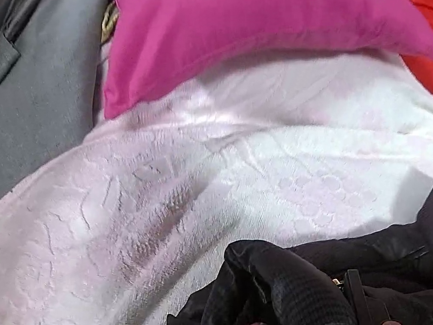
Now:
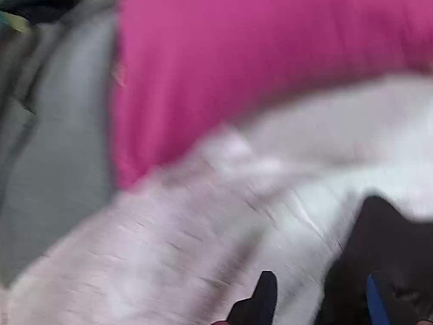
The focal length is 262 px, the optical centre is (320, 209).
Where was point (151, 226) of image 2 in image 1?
[116, 161]
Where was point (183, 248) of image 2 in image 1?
[143, 178]
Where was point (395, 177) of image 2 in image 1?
[334, 138]
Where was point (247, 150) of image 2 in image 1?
[209, 102]
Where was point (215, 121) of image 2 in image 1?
[193, 67]
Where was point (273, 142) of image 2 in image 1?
[232, 96]
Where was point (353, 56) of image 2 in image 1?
[313, 31]
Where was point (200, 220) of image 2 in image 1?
[161, 157]
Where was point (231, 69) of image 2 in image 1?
[215, 27]
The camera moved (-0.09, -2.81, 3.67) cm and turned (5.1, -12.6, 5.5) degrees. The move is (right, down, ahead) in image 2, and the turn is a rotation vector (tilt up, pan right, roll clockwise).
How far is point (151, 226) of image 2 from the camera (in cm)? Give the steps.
In image 1: (116, 161)
Lens distortion: too large to triangulate
Depth: about 21.5 cm
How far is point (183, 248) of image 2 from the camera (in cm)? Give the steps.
In image 1: (143, 178)
Lens distortion: too large to triangulate
Depth: about 20.2 cm
